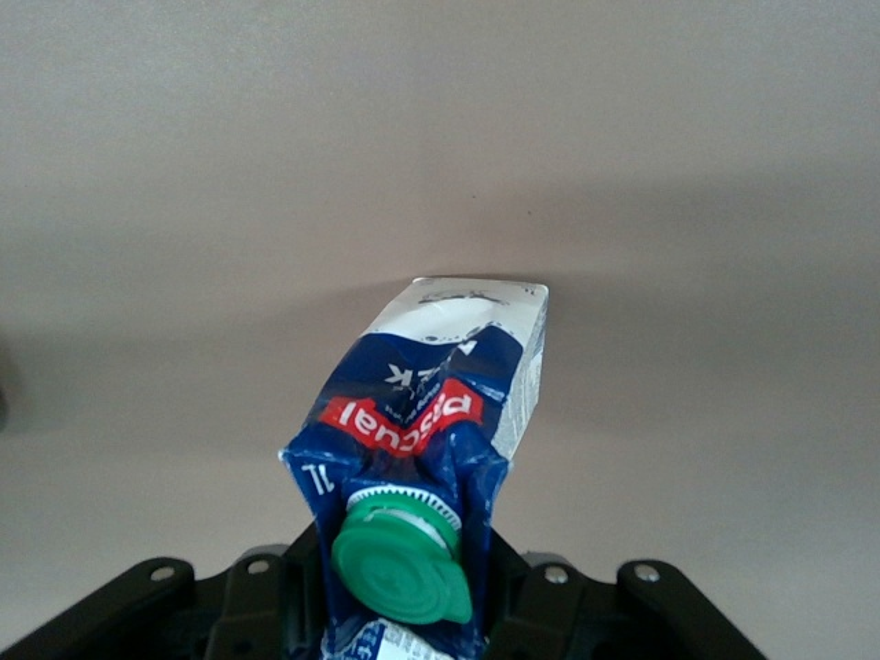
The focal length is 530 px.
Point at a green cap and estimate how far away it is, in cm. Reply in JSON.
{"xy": [395, 546], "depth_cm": 10.7}
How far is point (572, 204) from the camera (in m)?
0.29
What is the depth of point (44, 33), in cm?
26.0
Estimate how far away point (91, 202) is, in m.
0.29
